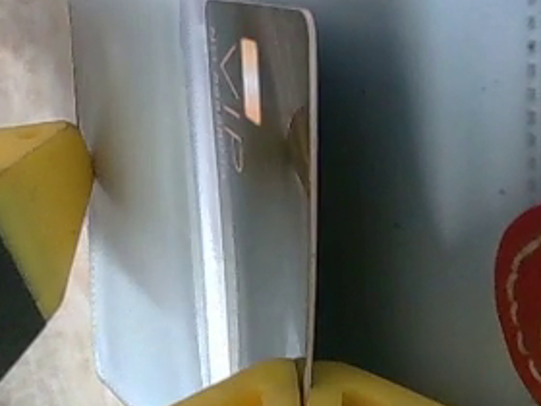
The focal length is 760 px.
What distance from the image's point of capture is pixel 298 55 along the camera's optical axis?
0.095m

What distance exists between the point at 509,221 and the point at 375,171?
21 millimetres

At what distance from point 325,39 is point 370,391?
0.043 m

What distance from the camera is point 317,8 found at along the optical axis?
9.6 cm

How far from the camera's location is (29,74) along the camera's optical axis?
0.252 metres

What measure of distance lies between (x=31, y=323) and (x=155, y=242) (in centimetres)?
2.8

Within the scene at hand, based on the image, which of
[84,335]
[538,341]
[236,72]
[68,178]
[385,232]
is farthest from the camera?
[84,335]

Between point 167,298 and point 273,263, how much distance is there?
0.052 m

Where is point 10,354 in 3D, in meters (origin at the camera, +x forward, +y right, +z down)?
(0.153, -0.050, 0.029)

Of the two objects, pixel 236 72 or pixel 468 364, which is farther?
pixel 236 72

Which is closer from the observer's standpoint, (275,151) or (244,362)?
(275,151)

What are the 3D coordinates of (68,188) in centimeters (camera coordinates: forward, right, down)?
(16.3, -4.3, -0.3)

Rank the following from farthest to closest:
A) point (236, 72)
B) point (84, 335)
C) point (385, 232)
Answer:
point (84, 335)
point (236, 72)
point (385, 232)

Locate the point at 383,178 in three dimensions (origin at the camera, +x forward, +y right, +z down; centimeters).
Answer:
(9.1, 1.4, -0.3)

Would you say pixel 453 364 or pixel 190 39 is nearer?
pixel 453 364

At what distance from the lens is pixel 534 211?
0.065 metres

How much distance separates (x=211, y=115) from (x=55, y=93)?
0.386 feet

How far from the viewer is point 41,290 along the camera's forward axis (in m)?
0.154

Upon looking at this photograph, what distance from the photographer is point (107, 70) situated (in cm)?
17.0

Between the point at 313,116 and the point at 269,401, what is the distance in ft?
0.110

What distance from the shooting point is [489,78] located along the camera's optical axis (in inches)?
2.87

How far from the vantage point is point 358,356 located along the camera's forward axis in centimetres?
10.3

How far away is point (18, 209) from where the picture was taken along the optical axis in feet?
0.476
